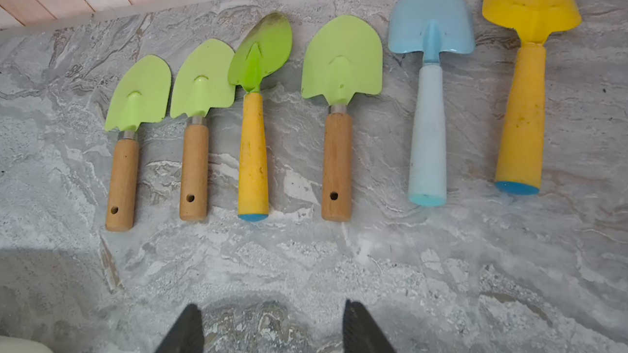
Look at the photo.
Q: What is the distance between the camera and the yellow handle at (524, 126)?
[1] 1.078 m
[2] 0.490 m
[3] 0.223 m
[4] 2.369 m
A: [3]
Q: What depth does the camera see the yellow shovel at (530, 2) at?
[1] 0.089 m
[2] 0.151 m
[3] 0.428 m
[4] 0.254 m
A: [4]
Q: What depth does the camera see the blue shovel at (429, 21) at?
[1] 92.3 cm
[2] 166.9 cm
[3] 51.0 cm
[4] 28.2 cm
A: [4]
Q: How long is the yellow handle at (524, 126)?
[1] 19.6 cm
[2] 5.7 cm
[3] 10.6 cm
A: [3]
